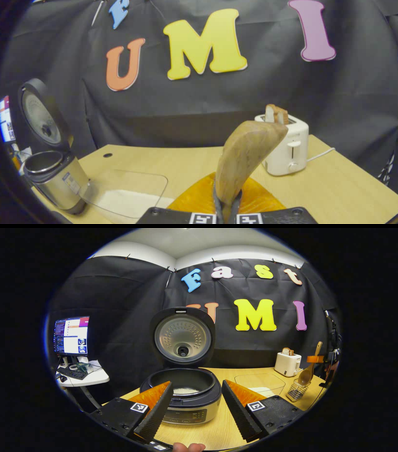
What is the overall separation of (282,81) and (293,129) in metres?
0.251

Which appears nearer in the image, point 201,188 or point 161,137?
point 201,188

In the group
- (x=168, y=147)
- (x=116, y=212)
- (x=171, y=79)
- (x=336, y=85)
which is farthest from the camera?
(x=168, y=147)

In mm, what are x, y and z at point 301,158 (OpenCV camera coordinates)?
(275, 146, 354)

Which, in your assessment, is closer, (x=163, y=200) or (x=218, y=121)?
(x=163, y=200)

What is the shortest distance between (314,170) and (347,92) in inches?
15.12

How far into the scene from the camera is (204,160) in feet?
1.897

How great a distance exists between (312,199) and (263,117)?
37.3 cm

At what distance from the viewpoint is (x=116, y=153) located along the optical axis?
2.443 feet

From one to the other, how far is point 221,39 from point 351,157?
2.739ft

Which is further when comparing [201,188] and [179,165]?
[179,165]

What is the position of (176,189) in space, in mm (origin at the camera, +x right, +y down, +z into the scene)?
(-73, 250, 409)

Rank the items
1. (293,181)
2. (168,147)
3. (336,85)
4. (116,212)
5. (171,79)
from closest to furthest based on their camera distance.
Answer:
(116,212), (293,181), (336,85), (171,79), (168,147)

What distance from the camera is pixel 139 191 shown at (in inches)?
15.70

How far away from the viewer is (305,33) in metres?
0.424

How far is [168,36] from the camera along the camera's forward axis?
0.672m

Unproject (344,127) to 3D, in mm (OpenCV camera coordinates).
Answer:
(594, 74, 456)

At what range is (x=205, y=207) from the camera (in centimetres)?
8.4

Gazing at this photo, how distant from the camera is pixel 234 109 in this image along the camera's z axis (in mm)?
616

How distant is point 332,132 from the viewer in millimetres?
488

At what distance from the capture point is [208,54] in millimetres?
607

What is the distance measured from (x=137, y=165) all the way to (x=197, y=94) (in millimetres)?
419

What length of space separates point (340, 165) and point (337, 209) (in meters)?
0.208
